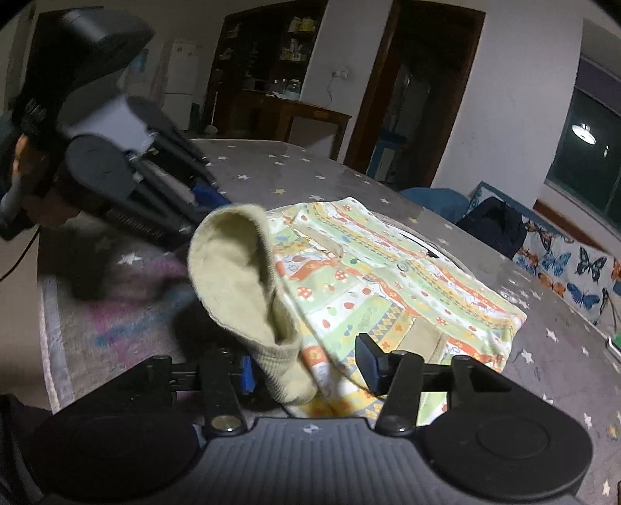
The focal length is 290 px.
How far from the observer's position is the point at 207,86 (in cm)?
362.1

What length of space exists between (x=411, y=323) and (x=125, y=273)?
9.67 inches

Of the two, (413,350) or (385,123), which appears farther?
(385,123)

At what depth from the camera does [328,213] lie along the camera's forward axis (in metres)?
0.417

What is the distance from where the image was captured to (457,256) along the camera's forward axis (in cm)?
42.9

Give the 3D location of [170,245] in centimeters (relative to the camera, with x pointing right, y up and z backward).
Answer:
(-7.8, 1.3, -14.7)

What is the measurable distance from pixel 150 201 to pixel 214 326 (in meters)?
0.099

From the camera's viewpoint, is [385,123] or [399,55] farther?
[385,123]

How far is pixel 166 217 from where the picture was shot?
13.7cm

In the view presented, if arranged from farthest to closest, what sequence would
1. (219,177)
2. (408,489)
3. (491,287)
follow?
1. (219,177)
2. (491,287)
3. (408,489)

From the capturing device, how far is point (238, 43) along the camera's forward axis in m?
3.158

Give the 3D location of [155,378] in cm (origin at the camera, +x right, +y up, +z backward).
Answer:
(-4.5, -3.2, -7.1)

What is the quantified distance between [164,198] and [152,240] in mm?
24

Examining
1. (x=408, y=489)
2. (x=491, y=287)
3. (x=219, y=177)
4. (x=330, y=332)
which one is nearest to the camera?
(x=408, y=489)

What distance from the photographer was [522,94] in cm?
129.5

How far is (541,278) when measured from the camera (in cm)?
130.4

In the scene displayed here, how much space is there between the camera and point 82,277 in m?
0.187

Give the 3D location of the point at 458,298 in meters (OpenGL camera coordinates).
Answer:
(0.182, -0.036, -0.319)

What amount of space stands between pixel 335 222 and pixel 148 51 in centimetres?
447.1

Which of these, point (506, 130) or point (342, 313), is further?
point (506, 130)

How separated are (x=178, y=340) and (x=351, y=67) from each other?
2.805 metres

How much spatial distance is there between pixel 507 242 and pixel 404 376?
140.2cm

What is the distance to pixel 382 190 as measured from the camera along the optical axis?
0.638 metres
